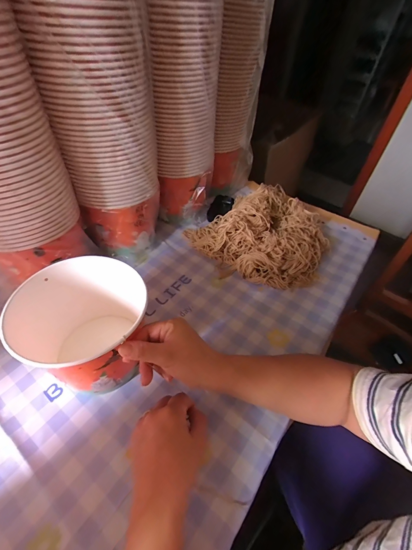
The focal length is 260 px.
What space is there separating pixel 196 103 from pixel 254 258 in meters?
0.296

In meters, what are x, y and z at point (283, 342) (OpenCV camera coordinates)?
(0.133, 0.116, 0.448)

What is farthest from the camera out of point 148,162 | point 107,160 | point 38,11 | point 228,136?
point 228,136

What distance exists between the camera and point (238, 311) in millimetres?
482

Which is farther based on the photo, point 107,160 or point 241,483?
point 107,160

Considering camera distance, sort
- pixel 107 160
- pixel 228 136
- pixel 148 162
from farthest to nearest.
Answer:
pixel 228 136
pixel 148 162
pixel 107 160

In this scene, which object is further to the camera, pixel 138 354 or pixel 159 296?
pixel 159 296

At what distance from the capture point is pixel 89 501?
295 millimetres

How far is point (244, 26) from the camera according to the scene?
1.631ft

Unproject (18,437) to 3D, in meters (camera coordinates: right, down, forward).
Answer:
(-0.239, 0.207, 0.333)

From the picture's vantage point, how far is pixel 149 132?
42.9 cm

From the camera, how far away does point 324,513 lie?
41.2cm

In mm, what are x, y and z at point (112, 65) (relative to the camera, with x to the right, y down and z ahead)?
(-117, -263, 329)

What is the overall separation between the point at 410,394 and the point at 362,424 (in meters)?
0.073

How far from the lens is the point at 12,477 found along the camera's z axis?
30.8cm

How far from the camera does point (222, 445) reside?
33.9cm

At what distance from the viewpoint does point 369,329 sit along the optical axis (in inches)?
33.69

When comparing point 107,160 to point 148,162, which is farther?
point 148,162

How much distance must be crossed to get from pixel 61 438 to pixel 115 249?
33.5cm

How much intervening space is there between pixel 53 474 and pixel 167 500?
0.165 m

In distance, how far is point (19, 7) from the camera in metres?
0.269

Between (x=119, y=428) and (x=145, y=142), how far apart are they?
0.425 meters

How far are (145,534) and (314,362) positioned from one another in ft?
0.858
